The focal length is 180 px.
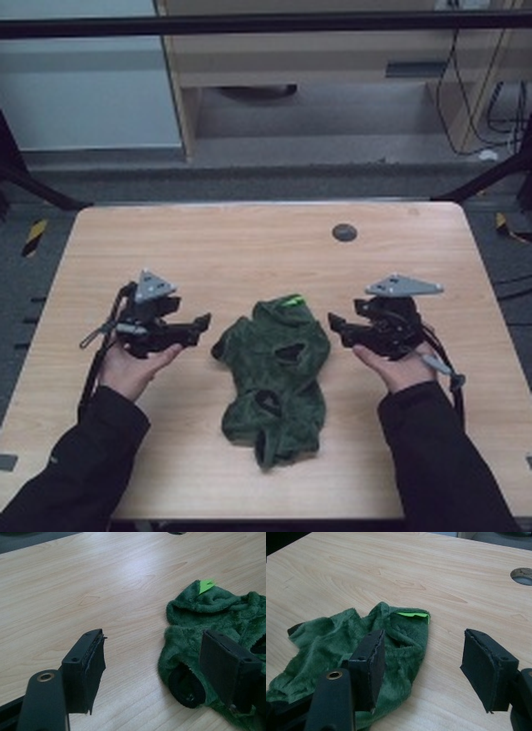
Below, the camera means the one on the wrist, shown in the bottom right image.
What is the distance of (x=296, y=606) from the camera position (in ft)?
1.059

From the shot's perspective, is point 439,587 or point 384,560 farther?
point 384,560

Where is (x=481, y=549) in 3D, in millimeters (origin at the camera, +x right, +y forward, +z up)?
(167, 352, 165)

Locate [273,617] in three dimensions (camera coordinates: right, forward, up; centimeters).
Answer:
(-20.7, 31.1, 2.3)

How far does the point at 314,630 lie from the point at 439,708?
0.584 ft

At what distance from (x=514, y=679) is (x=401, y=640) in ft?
0.508

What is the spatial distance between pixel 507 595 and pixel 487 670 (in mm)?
241

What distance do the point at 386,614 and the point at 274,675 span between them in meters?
0.162

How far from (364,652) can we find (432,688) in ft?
0.460

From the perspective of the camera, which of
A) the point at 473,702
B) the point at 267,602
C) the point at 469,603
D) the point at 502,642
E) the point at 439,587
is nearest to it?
the point at 473,702

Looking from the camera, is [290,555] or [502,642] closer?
[502,642]

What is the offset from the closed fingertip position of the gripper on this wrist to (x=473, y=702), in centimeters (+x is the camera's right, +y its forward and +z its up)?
(6.1, 6.9, -6.7)

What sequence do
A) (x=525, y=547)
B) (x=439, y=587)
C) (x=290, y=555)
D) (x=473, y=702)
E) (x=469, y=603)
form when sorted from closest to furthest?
1. (x=473, y=702)
2. (x=469, y=603)
3. (x=439, y=587)
4. (x=290, y=555)
5. (x=525, y=547)

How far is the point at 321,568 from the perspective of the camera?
1.279ft

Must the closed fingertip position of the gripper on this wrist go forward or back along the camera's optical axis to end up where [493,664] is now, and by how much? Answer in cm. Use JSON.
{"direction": "back", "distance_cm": 4.1}

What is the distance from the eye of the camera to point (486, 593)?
0.274 m

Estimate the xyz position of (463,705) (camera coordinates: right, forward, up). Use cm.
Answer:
(6.6, 18.0, -7.6)

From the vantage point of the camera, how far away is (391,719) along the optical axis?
0.184m

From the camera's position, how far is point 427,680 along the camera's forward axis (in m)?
0.203

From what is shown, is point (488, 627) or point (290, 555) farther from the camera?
point (290, 555)

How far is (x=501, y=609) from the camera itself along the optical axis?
0.250 metres

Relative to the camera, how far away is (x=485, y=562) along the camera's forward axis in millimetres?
326

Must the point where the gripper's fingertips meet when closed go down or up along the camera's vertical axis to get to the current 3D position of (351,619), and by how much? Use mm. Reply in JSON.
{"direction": "up", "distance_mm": 23}

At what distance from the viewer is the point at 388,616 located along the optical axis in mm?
244

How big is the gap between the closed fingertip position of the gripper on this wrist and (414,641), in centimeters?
10.0

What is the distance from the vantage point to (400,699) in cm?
16.4

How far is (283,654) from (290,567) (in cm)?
24.7
